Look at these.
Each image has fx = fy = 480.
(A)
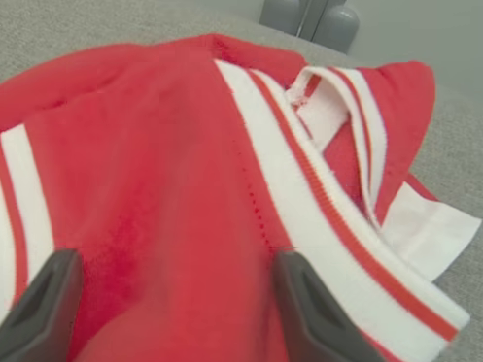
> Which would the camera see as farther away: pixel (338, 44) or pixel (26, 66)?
pixel (338, 44)
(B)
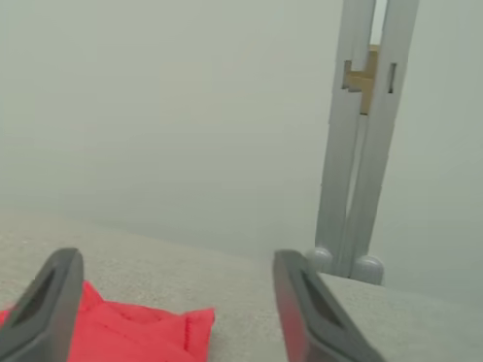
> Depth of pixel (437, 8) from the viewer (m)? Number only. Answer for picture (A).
0.535
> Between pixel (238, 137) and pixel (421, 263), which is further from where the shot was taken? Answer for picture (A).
pixel (421, 263)
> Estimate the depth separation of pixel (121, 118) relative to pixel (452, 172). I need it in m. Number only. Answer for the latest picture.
0.121
